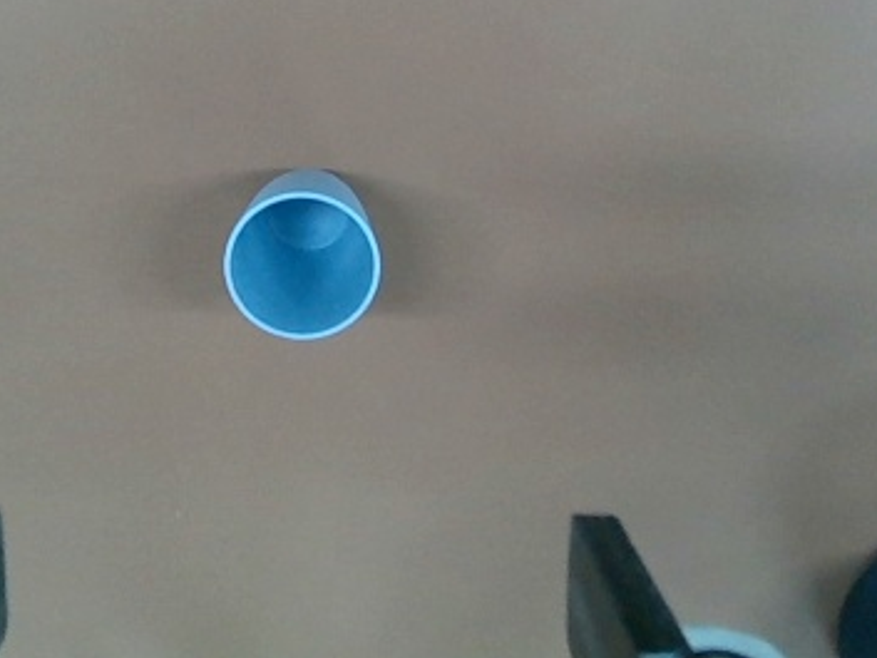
**The sky-blue cup near column 299, row 252 within 20 centimetres of the fingers' ends?**
Nope.

